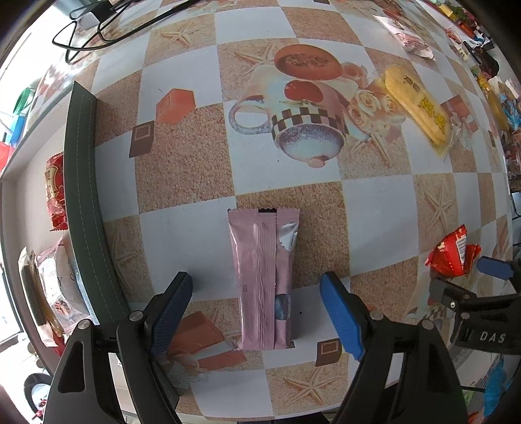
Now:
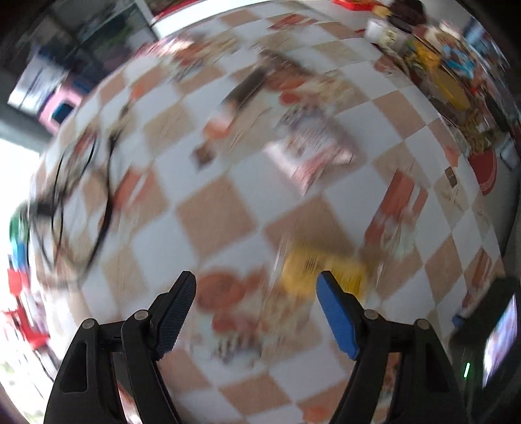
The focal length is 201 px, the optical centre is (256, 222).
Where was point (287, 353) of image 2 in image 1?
[397, 170]
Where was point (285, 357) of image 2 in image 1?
[394, 176]
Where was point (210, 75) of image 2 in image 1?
out of view
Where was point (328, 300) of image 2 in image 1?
on the gripper
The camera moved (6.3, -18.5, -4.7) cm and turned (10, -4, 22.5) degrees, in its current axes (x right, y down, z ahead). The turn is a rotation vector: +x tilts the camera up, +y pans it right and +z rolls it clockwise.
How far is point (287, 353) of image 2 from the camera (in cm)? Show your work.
In image 1: (397, 170)
Lens distortion: too large to triangulate
Estimated depth ≈ 16.5 cm
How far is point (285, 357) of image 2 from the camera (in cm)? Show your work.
In image 1: (394, 176)
Lens distortion: too large to triangulate
Estimated depth ≈ 16.4 cm
